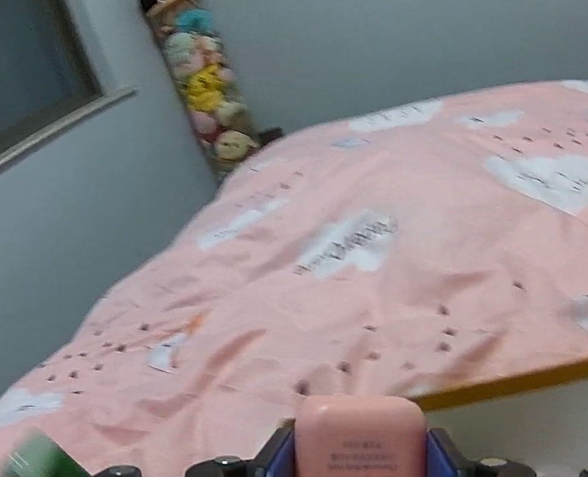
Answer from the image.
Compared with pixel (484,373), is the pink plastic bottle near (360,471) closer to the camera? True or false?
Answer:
true
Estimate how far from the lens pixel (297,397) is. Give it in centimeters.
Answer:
43.8
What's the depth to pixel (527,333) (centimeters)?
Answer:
38.1
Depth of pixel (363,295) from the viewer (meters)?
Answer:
0.614
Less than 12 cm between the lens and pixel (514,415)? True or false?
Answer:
false
